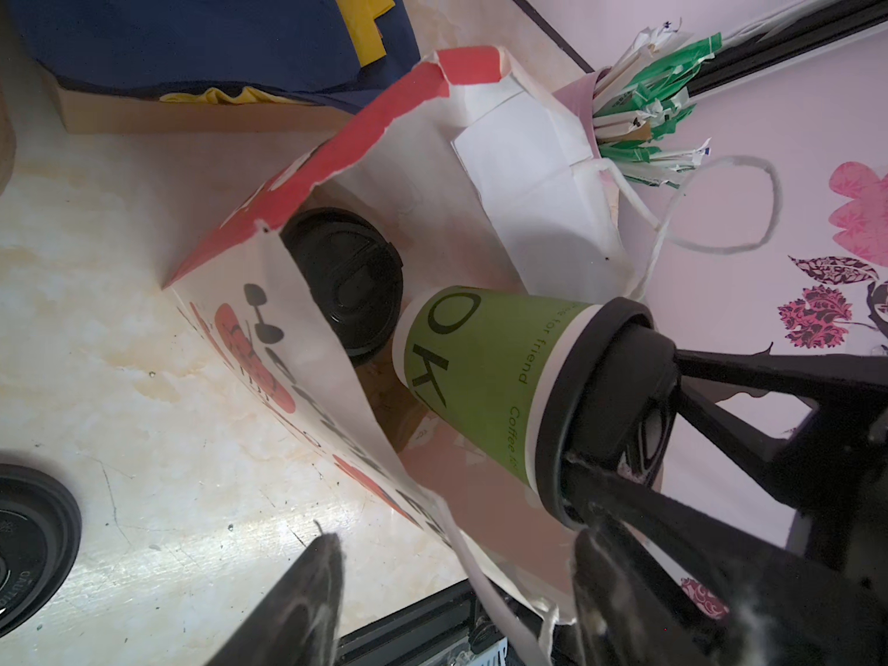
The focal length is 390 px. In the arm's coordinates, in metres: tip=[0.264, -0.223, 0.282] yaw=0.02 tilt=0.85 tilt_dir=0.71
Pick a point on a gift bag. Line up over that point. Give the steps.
Gift bag: pixel (458, 164)
Going straight down, the gripper lands at: (213, 416)
Error right in the picture ≈ 0.058 m
Error up in the picture ≈ 0.128 m
Picture right, in the arm's axes = (cos(yaw), sin(yaw)) = (cos(0.02), sin(0.02)) = (1.000, 0.020)
Picture up, in the arm's axes = (-sin(yaw), cos(yaw)) = (-0.020, 1.000)
Move = error right × picture right + error up × picture up = 0.058 × (1.000, 0.020) + 0.128 × (-0.020, 1.000) = (0.055, 0.129) m
New position = tip + move = (0.264, -0.223) + (0.055, 0.129) = (0.319, -0.094) m
Length of the move = √(0.055² + 0.129²) = 0.140 m
Lined up before moving (within 0.02 m)? 0.140 ≥ 0.02, so no
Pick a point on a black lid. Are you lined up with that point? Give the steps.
Black lid: pixel (349, 264)
Going straight down, the gripper lands at: (213, 416)
Error right in the picture ≈ 0.038 m
Error up in the picture ≈ 0.091 m
Picture right, in the arm's axes = (cos(yaw), sin(yaw)) = (cos(0.02), sin(0.02)) = (1.000, 0.020)
Picture up, in the arm's axes = (-sin(yaw), cos(yaw)) = (-0.020, 1.000)
Move = error right × picture right + error up × picture up = 0.038 × (1.000, 0.020) + 0.091 × (-0.020, 1.000) = (0.036, 0.092) m
New position = tip + move = (0.264, -0.223) + (0.036, 0.092) = (0.300, -0.131) m
Length of the move = √(0.036² + 0.092²) = 0.099 m
Lined up (within 0.02 m)? 0.099 ≥ 0.02, so no
